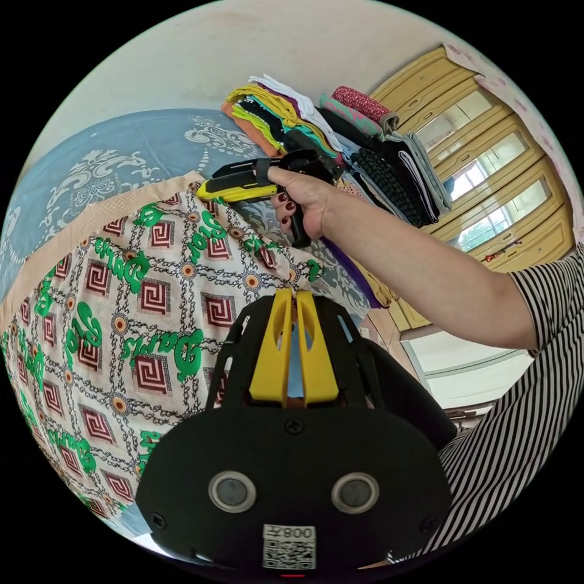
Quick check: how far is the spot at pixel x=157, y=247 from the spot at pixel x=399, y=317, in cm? approx. 221.3 cm
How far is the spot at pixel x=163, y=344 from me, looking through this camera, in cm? approx. 17.3 cm
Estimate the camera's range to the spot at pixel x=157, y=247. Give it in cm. approx. 20.8 cm
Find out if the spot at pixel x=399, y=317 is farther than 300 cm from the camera no
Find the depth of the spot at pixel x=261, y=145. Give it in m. approx. 0.502 m
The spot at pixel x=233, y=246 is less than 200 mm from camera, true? no
